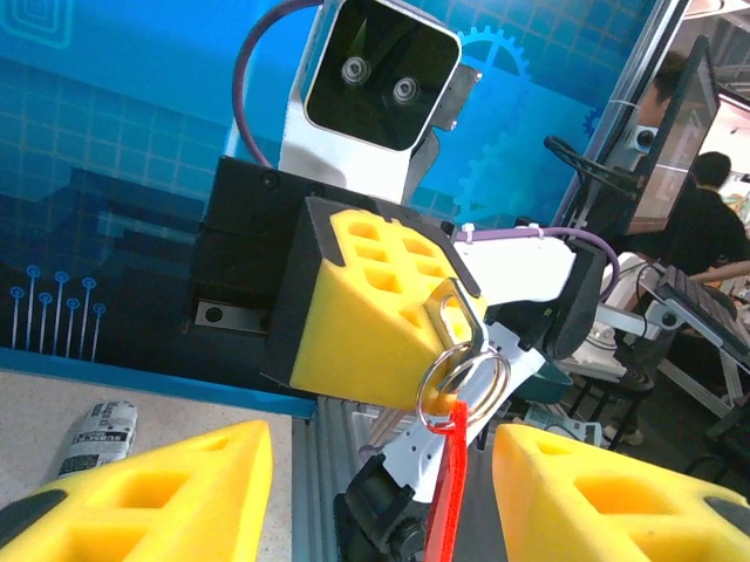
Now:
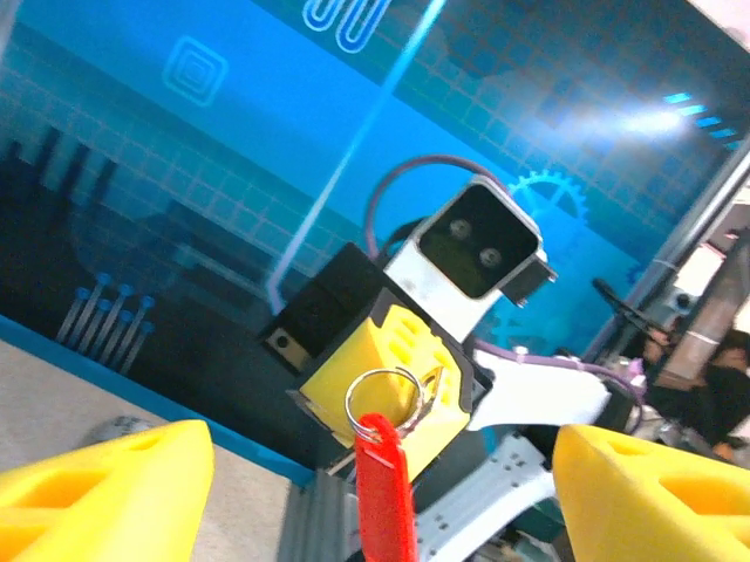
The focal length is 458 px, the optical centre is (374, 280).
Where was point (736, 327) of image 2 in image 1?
[705, 150]
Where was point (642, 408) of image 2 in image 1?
[616, 260]
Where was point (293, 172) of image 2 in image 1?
[194, 101]
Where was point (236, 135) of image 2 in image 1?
[114, 74]
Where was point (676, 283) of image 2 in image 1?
[637, 121]
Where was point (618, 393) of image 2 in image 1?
[584, 252]
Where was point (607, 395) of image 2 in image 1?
[573, 255]
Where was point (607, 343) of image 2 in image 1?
[574, 203]
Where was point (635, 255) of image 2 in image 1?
[588, 101]
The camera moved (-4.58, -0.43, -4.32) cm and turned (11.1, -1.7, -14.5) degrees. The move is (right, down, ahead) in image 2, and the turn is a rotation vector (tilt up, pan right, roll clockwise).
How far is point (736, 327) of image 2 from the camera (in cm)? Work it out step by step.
Same point in image 1: (705, 150)
Lens distortion: small
Without the rotation = (705, 150) rotated by (-11.1, 1.7, 14.5) degrees = (731, 327)
Parallax in x = 731 - 736 = -5 px, too small to triangulate
Depth ≈ 68.8 cm
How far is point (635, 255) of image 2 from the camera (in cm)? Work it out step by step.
Same point in image 1: (588, 101)
Lens distortion: small
Without the rotation = (588, 101) rotated by (-11.1, 1.7, 14.5) degrees = (621, 252)
Parallax in x = 621 - 635 = -14 px
Pixels from centre = 621 - 374 = 247 px
Depth = (focal length · move right - pixels from centre · move ahead) / parallax = (458 · (-4.58) - 247 · (-4.32)) / (-14) = (-2097.64 - (-1067.04)) / (-14) = -1030.6 / (-14) = 73.6 cm
